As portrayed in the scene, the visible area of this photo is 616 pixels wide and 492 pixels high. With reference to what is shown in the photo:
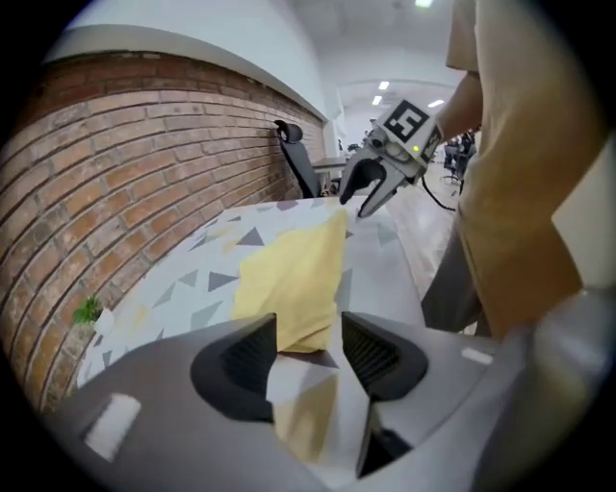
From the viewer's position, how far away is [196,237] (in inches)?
15.63

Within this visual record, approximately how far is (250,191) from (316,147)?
1.59 m

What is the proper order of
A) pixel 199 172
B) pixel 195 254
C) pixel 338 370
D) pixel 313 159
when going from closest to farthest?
pixel 338 370 < pixel 195 254 < pixel 199 172 < pixel 313 159

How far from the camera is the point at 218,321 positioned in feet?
0.52

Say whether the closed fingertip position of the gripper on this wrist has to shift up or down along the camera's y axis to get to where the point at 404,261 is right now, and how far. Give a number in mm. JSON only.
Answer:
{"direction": "up", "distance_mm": 28}

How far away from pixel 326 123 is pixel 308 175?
201.3cm

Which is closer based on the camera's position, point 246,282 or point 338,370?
point 338,370

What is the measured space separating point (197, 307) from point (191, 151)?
54.3 cm

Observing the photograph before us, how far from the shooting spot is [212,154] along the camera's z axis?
0.47 m

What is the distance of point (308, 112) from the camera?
1.46 m

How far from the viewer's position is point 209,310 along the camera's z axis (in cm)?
17.2

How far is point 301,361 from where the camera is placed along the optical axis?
0.368 ft

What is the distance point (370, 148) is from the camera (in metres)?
0.21

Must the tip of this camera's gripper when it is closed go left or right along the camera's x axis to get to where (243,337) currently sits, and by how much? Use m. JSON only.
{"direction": "left", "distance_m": 0.045}

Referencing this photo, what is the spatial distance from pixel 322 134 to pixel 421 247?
237.2cm

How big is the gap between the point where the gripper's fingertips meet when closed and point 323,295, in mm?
55

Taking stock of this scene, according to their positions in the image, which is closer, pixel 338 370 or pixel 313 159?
pixel 338 370

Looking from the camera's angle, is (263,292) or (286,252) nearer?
(263,292)

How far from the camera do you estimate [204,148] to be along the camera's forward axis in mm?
427

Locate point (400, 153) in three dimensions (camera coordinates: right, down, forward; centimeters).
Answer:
(13.5, -13.6, 17.2)

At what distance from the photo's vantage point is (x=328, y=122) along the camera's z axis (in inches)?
81.55

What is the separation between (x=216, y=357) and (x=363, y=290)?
158 mm

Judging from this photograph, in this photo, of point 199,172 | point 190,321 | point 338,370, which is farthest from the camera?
point 199,172

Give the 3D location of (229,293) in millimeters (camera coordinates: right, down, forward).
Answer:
(-121, 74, 195)

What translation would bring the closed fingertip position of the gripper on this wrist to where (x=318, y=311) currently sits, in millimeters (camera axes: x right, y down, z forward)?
(1, 20, 38)

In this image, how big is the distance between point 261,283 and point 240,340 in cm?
13.5

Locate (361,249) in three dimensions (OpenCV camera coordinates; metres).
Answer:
(0.083, 0.008, 0.224)
